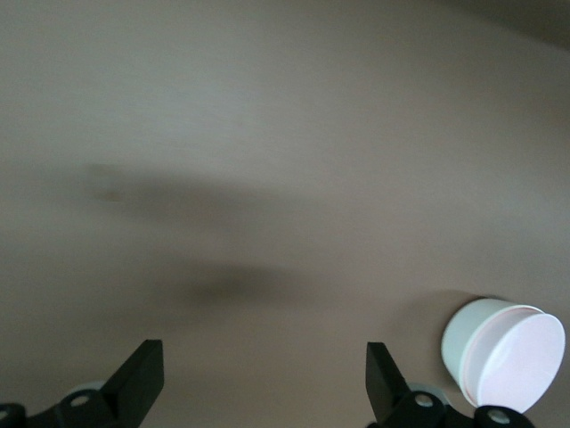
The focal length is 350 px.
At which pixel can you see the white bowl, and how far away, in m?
(471, 344), 0.339 m

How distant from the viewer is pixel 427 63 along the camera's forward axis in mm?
311

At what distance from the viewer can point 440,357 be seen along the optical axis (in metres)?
0.385

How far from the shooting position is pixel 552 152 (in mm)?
366

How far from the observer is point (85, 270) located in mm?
276

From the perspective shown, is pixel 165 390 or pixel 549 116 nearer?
pixel 165 390

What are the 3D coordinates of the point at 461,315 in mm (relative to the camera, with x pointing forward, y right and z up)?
(361, 183, -102)

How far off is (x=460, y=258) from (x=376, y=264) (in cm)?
9.8

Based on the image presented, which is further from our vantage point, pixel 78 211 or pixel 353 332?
pixel 353 332

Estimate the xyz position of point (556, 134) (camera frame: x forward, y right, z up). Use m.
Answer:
(0.362, 0.284, 0.089)

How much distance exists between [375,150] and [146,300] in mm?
241

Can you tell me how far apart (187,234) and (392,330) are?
0.231 m

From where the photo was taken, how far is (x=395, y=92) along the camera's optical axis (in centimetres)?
30.9

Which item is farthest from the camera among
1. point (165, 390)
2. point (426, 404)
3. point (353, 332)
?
point (353, 332)

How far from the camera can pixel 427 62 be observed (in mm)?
311

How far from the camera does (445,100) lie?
1.059 ft

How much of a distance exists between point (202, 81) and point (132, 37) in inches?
2.24

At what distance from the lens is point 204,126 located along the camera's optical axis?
27.6cm
